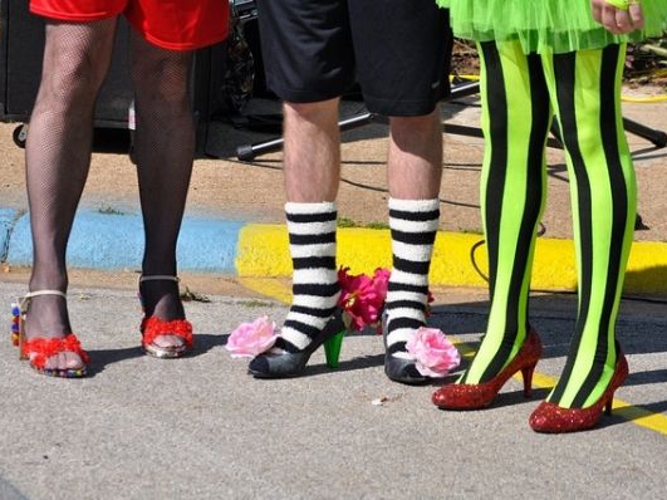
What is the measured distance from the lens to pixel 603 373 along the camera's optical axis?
614 cm

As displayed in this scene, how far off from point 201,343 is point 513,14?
6.08 feet

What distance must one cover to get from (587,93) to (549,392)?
1117 mm

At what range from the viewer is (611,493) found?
549 cm

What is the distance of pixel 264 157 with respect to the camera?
35.3 feet

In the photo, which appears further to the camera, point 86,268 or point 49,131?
point 86,268

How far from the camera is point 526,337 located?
21.1 feet

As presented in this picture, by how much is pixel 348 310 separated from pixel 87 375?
2.51 feet

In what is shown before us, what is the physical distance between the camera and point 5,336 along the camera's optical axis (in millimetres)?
7202

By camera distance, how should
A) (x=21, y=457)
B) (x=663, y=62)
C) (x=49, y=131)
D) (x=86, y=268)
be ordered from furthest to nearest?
(x=663, y=62) → (x=86, y=268) → (x=49, y=131) → (x=21, y=457)

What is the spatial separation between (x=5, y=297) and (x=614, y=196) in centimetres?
263

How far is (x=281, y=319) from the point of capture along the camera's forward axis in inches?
305

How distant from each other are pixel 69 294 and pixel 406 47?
207 cm

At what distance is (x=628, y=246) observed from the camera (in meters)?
6.08

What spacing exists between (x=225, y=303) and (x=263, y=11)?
5.40ft

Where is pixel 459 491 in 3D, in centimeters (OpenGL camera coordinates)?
(28, -55, -544)

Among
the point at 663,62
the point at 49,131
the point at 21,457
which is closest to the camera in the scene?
the point at 21,457

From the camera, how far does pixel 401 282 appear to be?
677 centimetres

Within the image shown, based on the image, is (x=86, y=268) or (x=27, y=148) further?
(x=86, y=268)

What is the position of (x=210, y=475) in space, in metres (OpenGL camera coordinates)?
(-0.28, -0.52, -5.50)

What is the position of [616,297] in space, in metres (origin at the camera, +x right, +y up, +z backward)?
(0.72, -0.12, -6.11)

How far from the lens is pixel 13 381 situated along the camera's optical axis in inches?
257

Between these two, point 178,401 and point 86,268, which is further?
point 86,268
